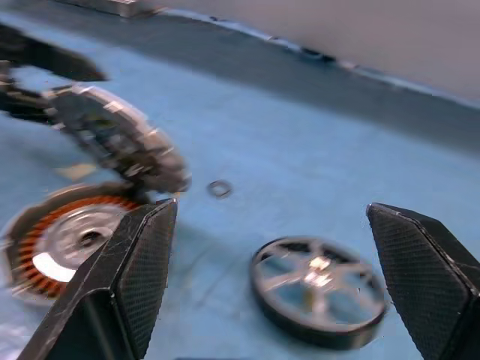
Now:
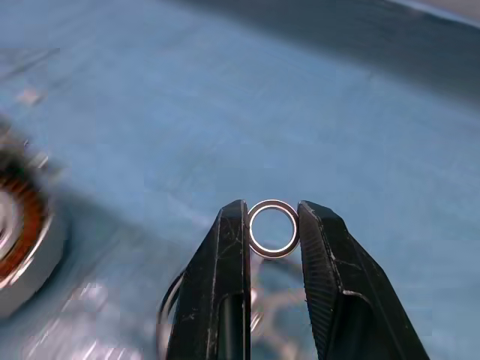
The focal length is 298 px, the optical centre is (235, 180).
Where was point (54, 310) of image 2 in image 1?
[163, 299]
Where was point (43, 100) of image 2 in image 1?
hidden
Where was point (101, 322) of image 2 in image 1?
[205, 309]
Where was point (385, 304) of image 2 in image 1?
on the gripper
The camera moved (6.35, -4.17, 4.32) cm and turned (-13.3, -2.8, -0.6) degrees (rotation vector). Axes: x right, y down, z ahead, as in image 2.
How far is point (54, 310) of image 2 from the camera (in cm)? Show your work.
In image 1: (163, 299)
Lens distortion: small
Corrected for the turn = (163, 299) rotated by (13.3, 2.8, 0.6) degrees = (181, 223)
Disparity in x = 181 - 54 = 127 px
Pixels from centre = 181 - 235 = -54 px
Depth = (focal length * move right - pixels from centre * move ahead) / disparity = (298 * 6.35 - (-54) * 4.32) / 127 = (1892.3 - (-233.28)) / 127 = 2125.58 / 127 = 16.7 cm
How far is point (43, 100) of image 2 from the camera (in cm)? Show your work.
In image 1: hidden, so can't triangulate
Depth by eye ≈ 26.7 cm
